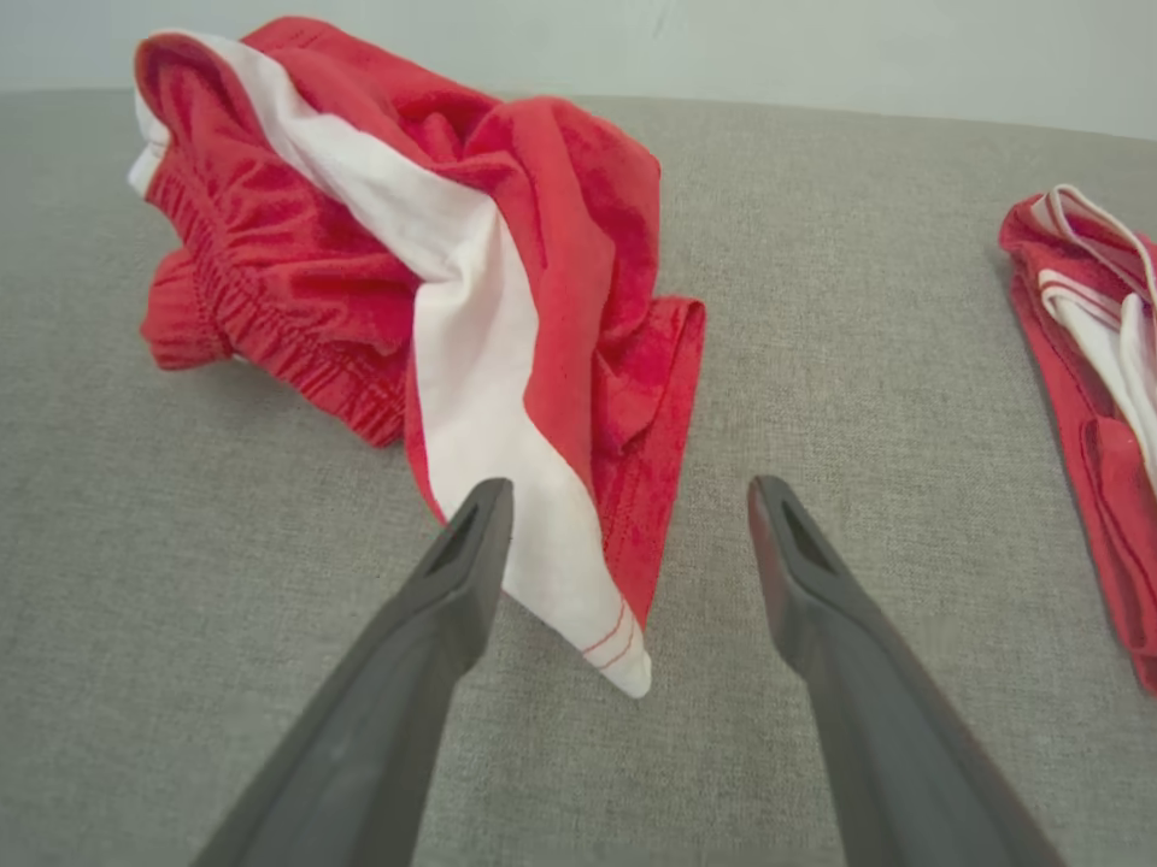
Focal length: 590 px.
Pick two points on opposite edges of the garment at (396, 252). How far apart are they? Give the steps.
Actual size ≈ 17.7 cm
Edges: (136, 70), (681, 452)
Size in pixels = √((681 - 136)² + (452 - 70)²) = 666 px
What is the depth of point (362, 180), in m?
0.139
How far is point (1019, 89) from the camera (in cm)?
46.3
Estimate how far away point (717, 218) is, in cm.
25.8
